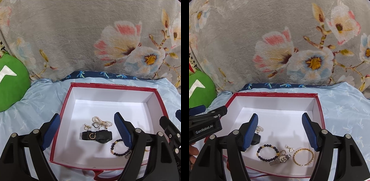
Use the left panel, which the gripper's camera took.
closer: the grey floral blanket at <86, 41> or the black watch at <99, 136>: The black watch.
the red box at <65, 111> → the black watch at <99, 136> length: 4.8 inches.
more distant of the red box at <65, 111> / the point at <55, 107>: The point at <55, 107>.
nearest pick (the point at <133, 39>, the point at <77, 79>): The point at <133, 39>.
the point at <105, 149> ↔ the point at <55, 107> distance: 9.5 inches.
